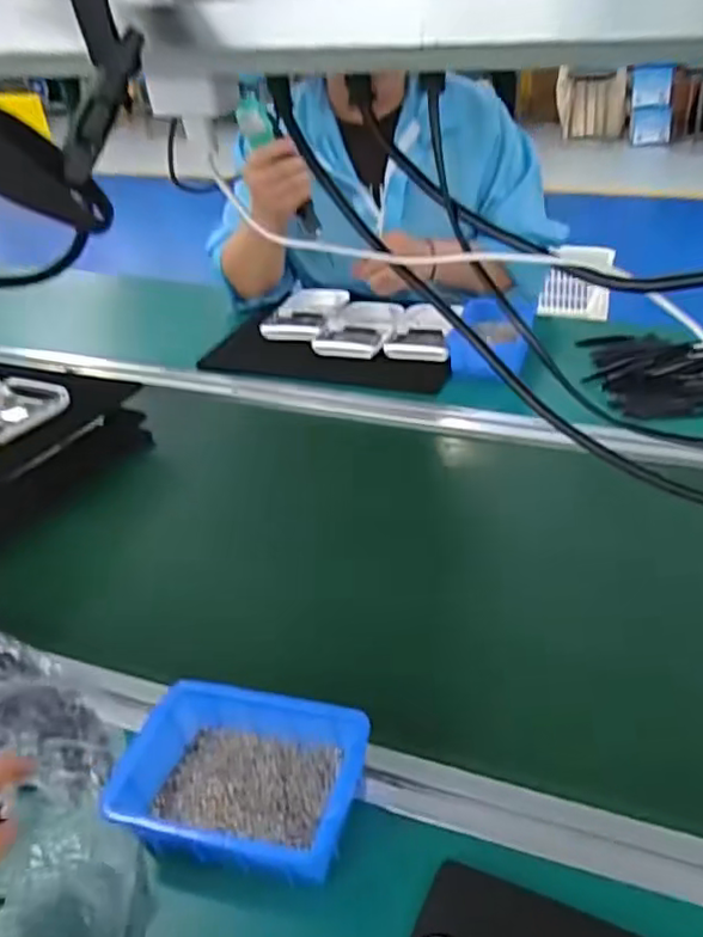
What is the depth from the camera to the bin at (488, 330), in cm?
97.2
